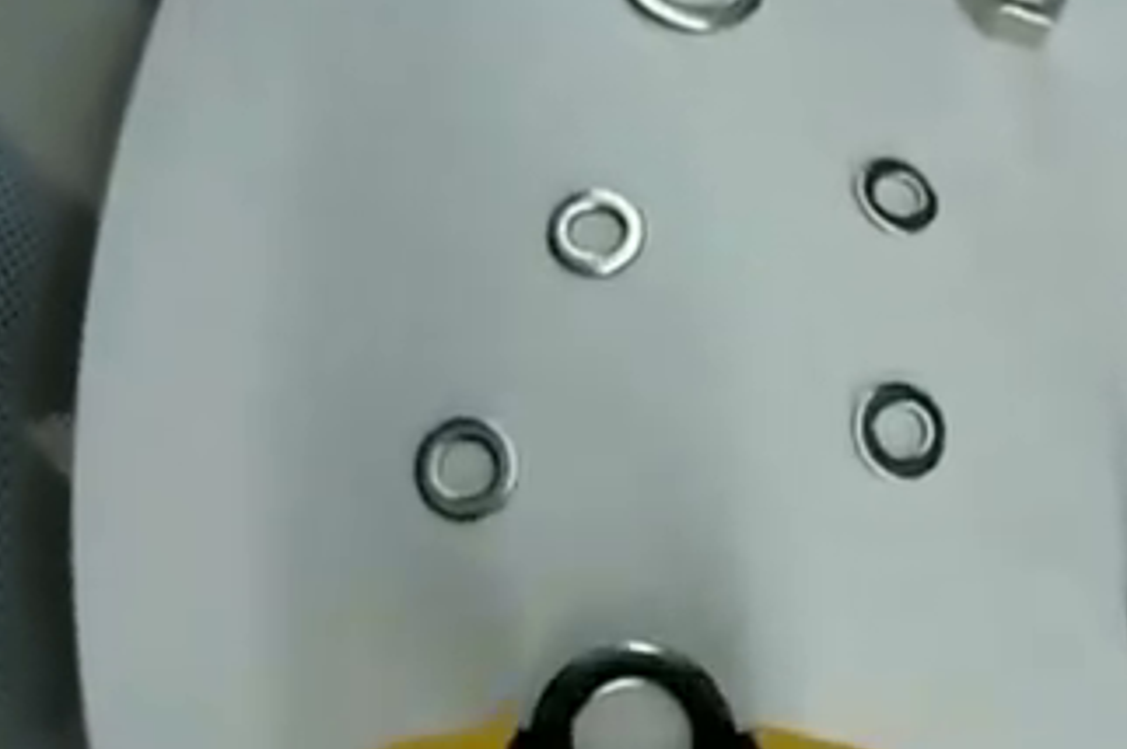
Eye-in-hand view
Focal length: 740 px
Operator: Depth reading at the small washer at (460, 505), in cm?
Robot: Roughly 13.2 centimetres.
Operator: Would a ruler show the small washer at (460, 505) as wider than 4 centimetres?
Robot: no
